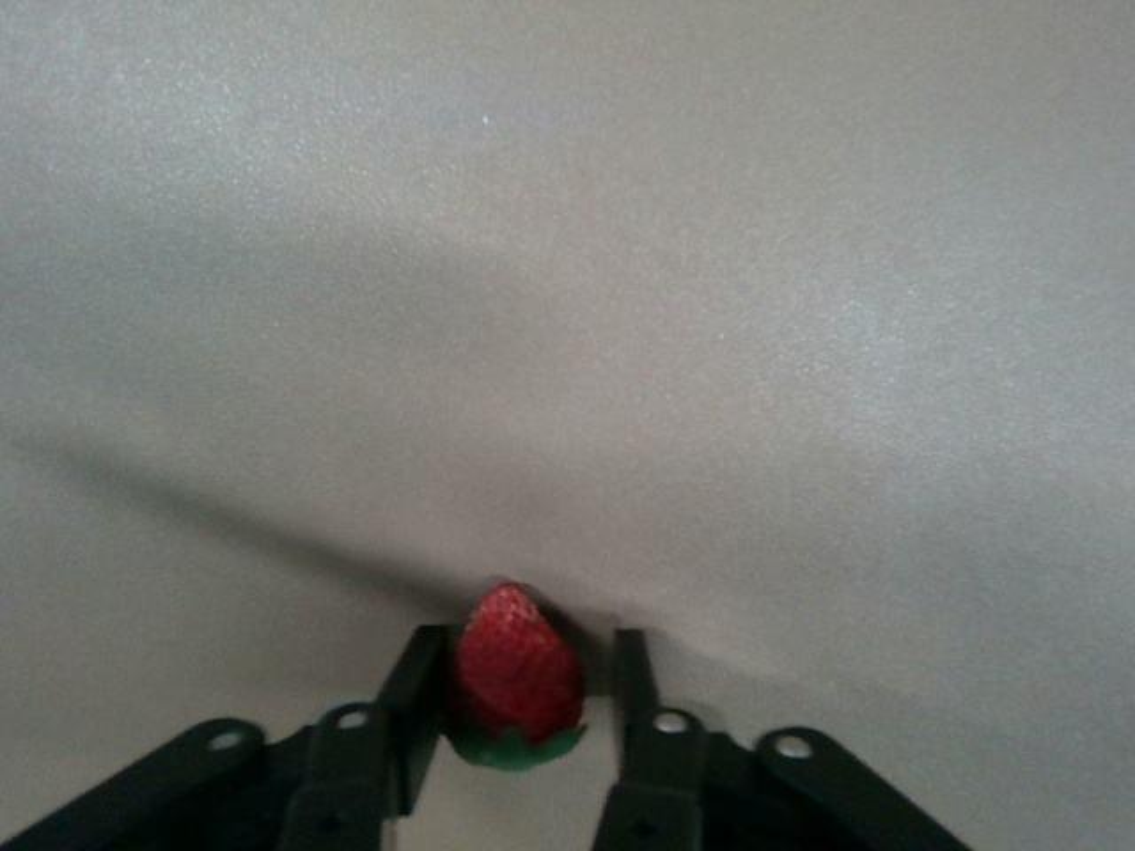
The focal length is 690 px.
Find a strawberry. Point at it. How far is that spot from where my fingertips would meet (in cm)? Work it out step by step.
Where the fingertips would meet: pixel (529, 692), depth ≈ 16.4 cm
Strawberry: pixel (518, 674), depth ≈ 13.9 cm
Forward = object depth - fingertip depth = 13.9 - 16.4 = -2.5 cm
Right of the fingertips ≈ -0.1 cm
Down from the fingertips ≈ -1.3 cm
Total distance = √(forward² + right² + down²) = √((-2.5)² + (-0.1)² + (-1.3)²) = 2.8 cm
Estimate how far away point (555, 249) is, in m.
0.144
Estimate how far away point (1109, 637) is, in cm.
15.8
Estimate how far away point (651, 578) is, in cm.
15.5
